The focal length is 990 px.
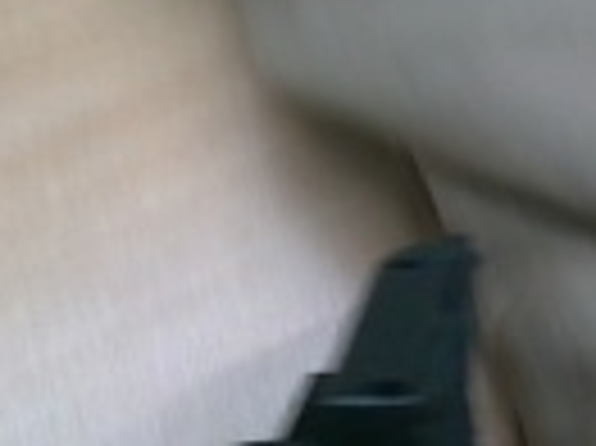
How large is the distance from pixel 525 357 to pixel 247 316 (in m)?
0.044

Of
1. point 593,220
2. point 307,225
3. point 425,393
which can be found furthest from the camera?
point 307,225

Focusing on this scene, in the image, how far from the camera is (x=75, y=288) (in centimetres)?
14.0

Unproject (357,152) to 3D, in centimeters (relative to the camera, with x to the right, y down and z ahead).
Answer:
(0.9, -1.0, 13.9)

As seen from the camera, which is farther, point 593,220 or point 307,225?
point 307,225

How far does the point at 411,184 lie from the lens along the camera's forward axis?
134 mm

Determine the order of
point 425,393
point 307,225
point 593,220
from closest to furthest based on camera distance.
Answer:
1. point 425,393
2. point 593,220
3. point 307,225

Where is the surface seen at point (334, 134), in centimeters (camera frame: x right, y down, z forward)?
(0.6, -1.2, 14.2)

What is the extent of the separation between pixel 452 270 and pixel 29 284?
0.067 m

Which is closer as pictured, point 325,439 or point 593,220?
point 325,439

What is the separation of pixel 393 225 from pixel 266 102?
0.099 feet

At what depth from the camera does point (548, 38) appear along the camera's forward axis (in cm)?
13.0

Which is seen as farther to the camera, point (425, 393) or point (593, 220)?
point (593, 220)

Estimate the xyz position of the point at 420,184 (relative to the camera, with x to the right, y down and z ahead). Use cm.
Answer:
(1.7, -0.5, 13.3)

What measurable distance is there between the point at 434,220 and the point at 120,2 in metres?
0.066

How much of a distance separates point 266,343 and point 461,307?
0.046 metres

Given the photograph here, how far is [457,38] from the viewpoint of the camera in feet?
0.424

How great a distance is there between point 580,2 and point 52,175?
0.255 ft

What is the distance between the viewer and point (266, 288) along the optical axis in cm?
13.8

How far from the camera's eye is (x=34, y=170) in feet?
0.491

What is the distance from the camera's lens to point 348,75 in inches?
5.12

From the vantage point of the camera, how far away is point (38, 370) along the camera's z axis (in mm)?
134

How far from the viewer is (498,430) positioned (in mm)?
106
